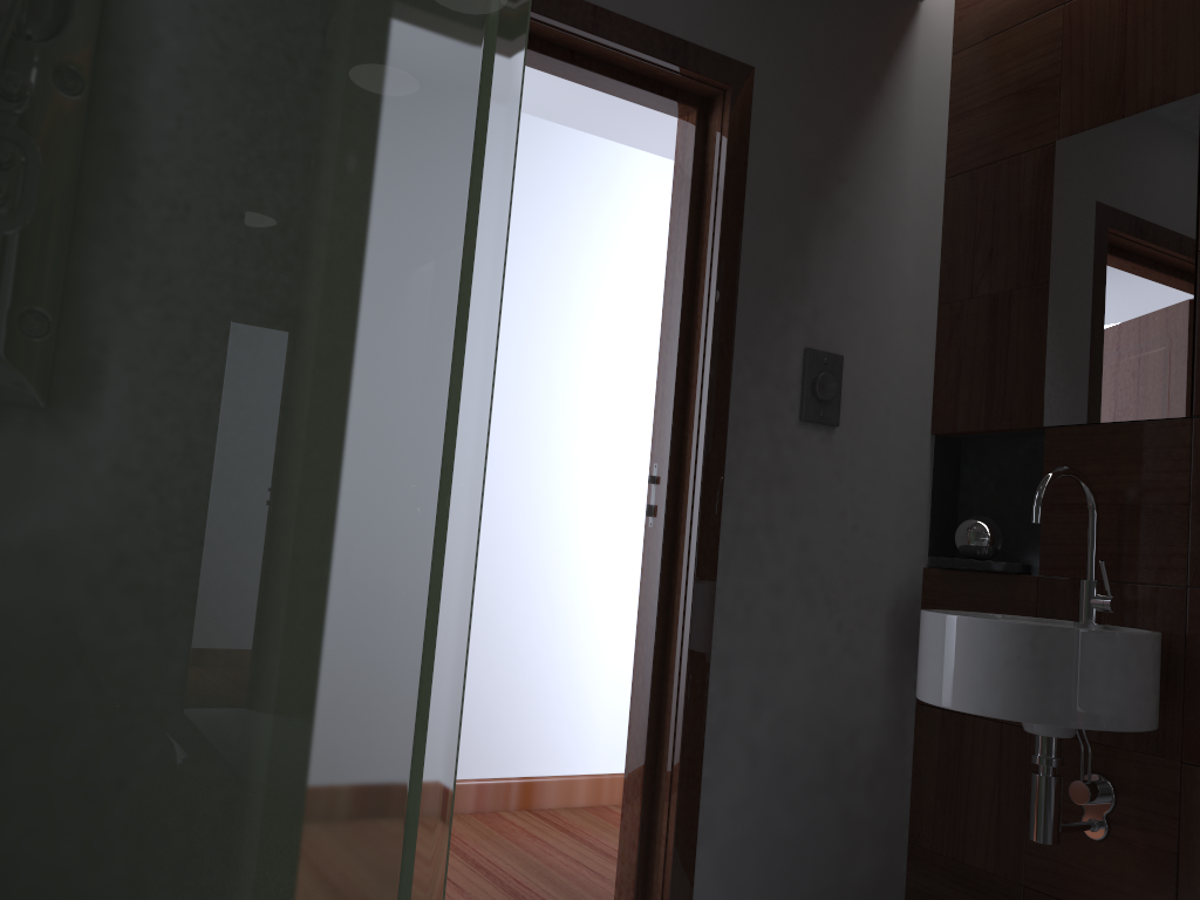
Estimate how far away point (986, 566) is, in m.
2.32
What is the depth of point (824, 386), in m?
2.30
